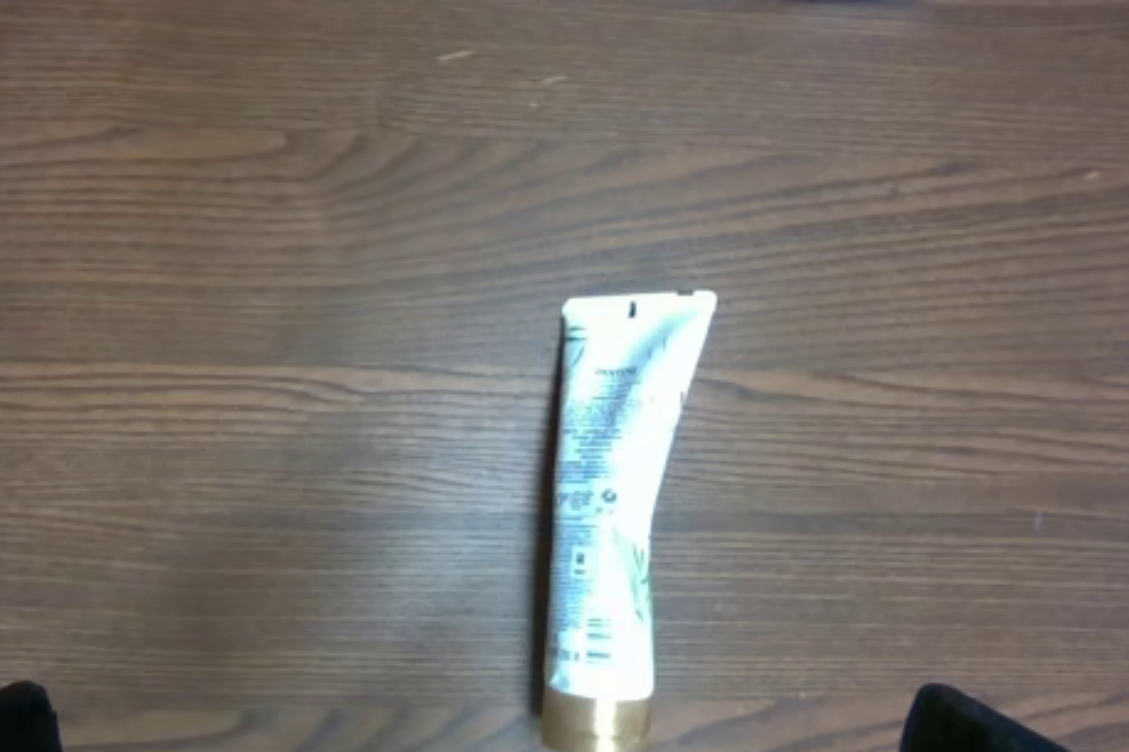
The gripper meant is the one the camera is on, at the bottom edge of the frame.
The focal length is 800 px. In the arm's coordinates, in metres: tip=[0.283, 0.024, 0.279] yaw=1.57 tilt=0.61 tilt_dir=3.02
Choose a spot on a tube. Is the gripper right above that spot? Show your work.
Tube: at (634, 334)
Going straight down, the gripper lands at: (405, 609)
Error right in the picture ≈ 0.103 m
Error up in the picture ≈ 0.129 m
Picture right, in the arm's axes = (cos(yaw), sin(yaw)) = (cos(1.57), sin(1.57)) = (0.001, 1.000)
Picture up, in the arm's axes = (-sin(yaw), cos(yaw)) = (-1.000, 0.001)
Move = error right · picture right + error up · picture up = 0.103 · (0.001, 1.000) + 0.129 · (-1.000, 0.001) = (-0.129, 0.103) m
New position = tip + move = (0.283, 0.024) + (-0.129, 0.103) = (0.154, 0.127) m
Length of the move = √((-0.129)² + 0.103²) = 0.165 m
Lined up (within 0.02 m)? 0.165 ≥ 0.02, so no
